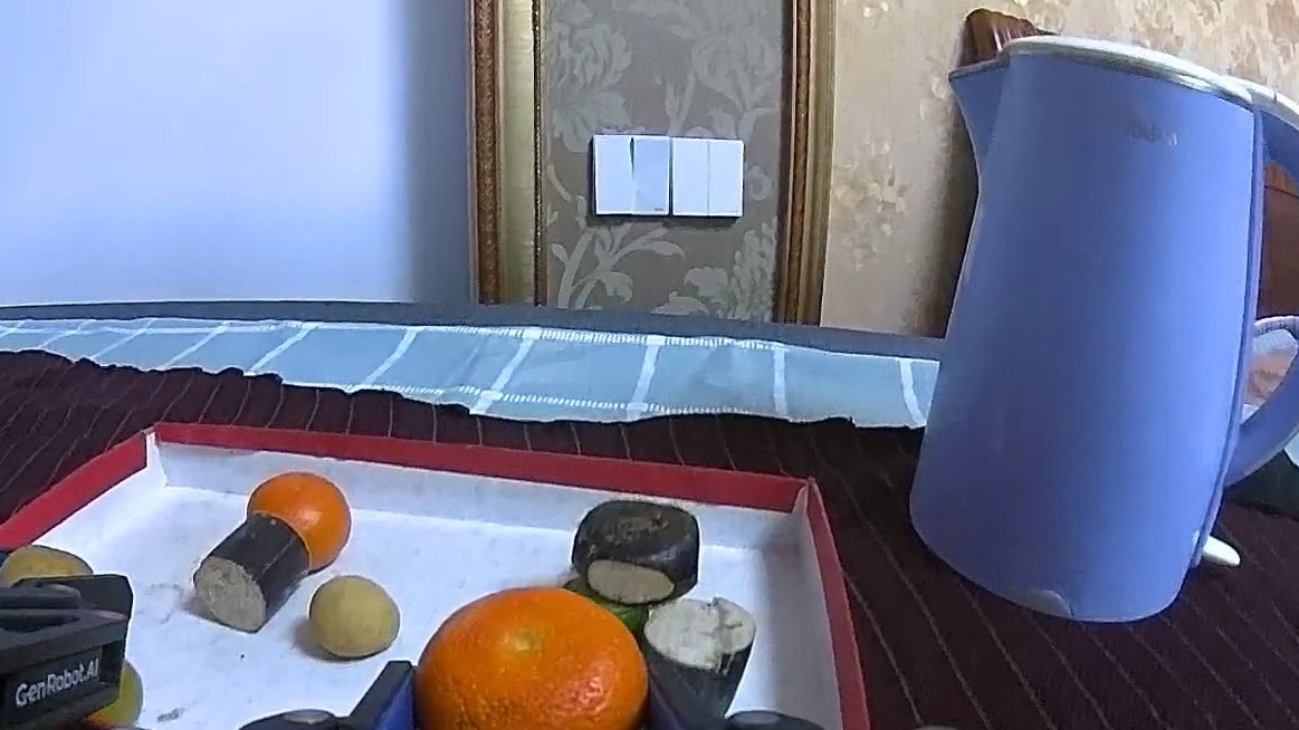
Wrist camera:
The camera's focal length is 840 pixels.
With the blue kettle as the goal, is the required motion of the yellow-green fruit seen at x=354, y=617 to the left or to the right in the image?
right
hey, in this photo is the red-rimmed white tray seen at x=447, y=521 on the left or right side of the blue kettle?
left
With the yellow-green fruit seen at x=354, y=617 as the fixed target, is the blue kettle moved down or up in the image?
down
